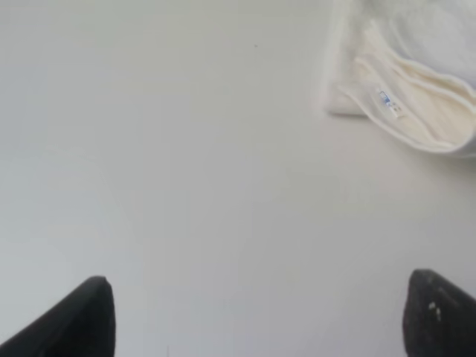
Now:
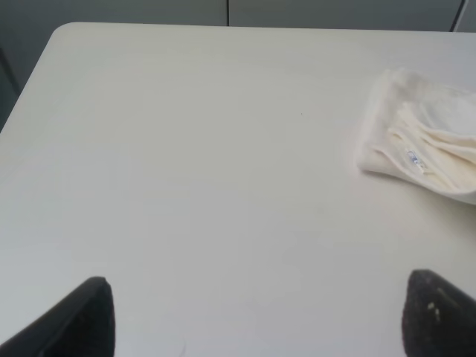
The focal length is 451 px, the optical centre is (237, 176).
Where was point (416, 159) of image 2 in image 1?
[388, 101]
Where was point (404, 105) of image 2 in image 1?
[372, 23]
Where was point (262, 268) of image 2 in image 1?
[234, 261]
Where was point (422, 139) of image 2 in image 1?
[394, 71]
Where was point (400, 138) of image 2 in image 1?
[369, 72]
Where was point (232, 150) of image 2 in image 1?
[181, 116]
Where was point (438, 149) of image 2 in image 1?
[413, 84]
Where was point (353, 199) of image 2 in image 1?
[323, 158]
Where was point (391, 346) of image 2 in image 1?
[374, 325]
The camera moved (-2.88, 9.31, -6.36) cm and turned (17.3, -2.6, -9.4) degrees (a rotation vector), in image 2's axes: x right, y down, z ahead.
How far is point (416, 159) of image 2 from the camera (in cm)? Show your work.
Match in image 1: (388, 101)
Lens distortion: small
With the camera's turn undone = (388, 101) rotated by (-17.3, 2.6, 9.4) degrees = (411, 266)
Shift in y = 266 - 159 = 107 px
Pixels from centre = 266 - 176 = 90 px
Depth = (focal length * move down - pixels from centre * move ahead) / shift = (451 * 9.31 - 90 * (-6.36)) / 107 = (4198.81 - (-572.4)) / 107 = 4771.21 / 107 = 44.6 cm
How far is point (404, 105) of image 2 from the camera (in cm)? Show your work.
Match in image 1: (372, 23)
Lens distortion: small
With the camera's turn undone = (372, 23) rotated by (-17.3, 2.6, 9.4) degrees = (399, 187)
Shift in y = 187 - 105 = 82 px
Pixels from centre = 187 - 176 = 11 px
Depth = (focal length * move down - pixels from centre * move ahead) / shift = (451 * 9.31 - 11 * (-6.36)) / 82 = (4198.81 - (-69.96)) / 82 = 4268.77 / 82 = 52.1 cm
